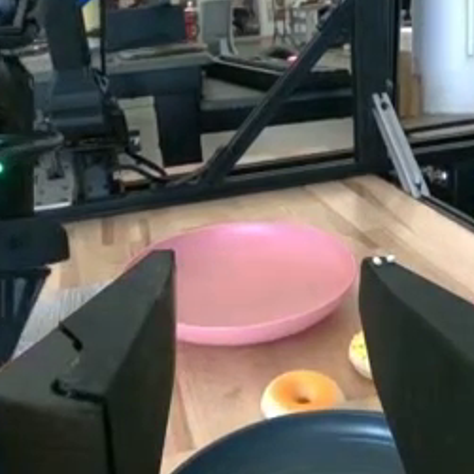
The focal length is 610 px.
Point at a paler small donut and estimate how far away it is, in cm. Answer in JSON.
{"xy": [301, 391], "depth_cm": 36.5}
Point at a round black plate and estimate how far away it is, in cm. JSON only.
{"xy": [304, 459], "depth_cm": 30.0}
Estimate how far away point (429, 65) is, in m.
3.38
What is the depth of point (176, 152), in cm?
99.3
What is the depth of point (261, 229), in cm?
58.2
